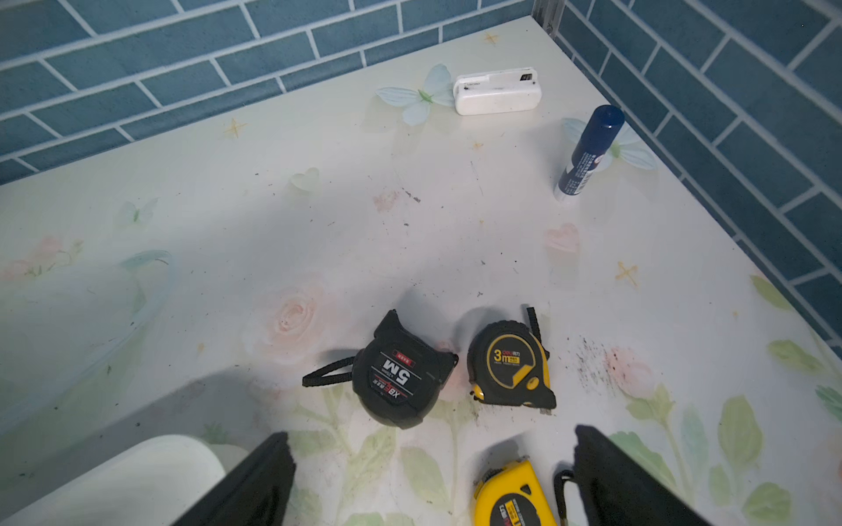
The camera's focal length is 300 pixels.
**Q: how far are the fingertips from the black tape measure at (507, 355)? Tell me briefly.**
Approximately 153 mm.

